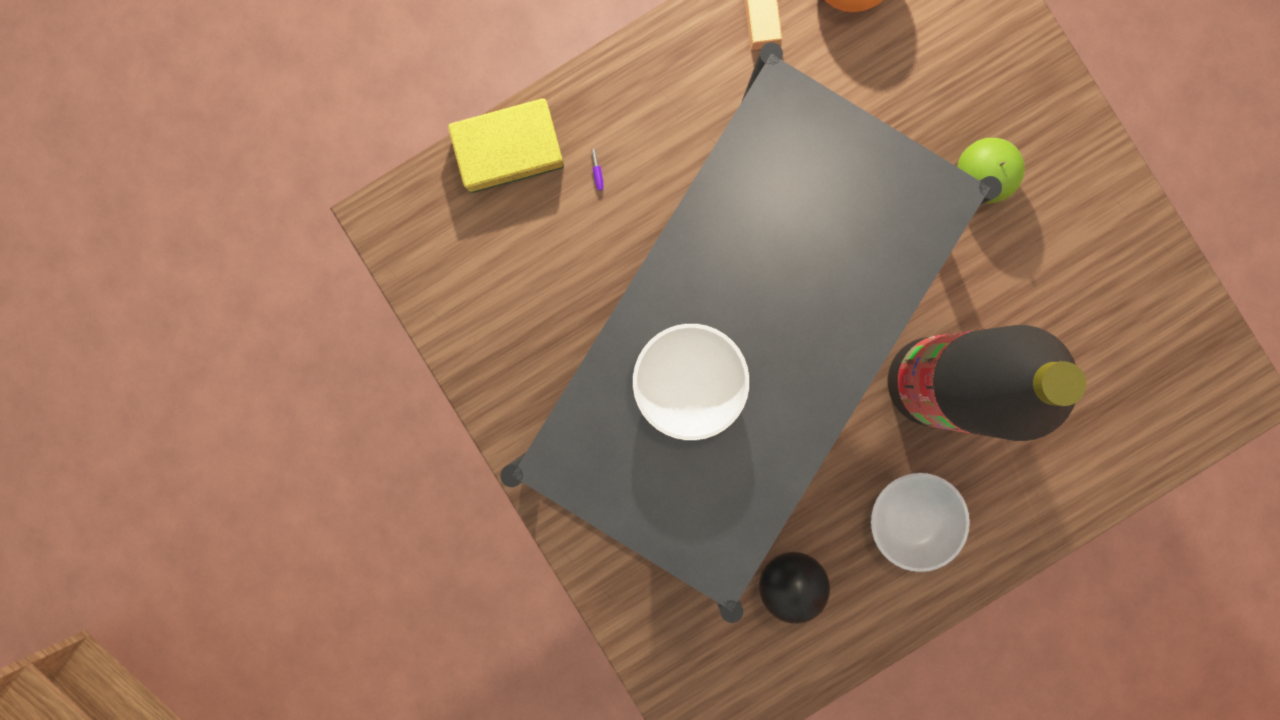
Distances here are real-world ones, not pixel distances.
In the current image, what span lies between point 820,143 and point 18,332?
1562mm

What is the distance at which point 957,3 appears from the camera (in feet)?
3.30

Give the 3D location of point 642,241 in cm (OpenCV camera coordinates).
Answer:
(0.2, -11.7, 100.2)

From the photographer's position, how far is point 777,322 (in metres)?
0.82

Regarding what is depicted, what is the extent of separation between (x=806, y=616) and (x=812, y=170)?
0.41 m

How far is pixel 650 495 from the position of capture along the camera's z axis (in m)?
0.82

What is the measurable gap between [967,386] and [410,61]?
4.351 ft

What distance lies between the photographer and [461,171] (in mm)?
971

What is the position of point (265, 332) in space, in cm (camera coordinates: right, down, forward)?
(-65.4, -4.8, 177.7)

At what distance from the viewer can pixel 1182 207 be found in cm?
178.1

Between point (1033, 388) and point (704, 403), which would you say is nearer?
point (1033, 388)

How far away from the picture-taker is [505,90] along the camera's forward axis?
178.4 cm

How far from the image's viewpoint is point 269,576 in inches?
69.68

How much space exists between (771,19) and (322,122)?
1056 mm

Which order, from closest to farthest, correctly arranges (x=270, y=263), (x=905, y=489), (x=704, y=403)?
(x=704, y=403) < (x=905, y=489) < (x=270, y=263)

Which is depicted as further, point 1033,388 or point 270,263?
point 270,263

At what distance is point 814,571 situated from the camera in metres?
0.94

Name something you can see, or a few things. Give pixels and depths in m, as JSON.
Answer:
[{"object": "bowl", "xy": [920, 522], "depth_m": 0.994}]
